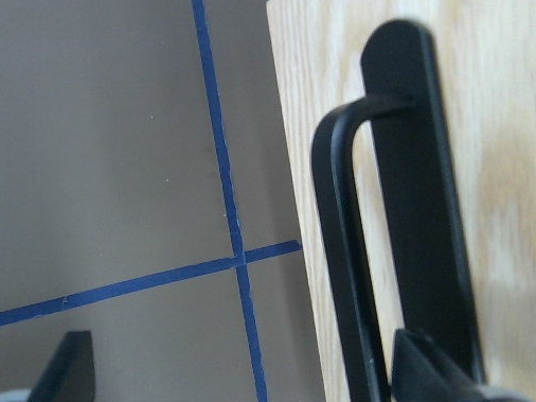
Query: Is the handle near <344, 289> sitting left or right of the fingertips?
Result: Right
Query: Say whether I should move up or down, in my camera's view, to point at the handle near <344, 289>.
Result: Up
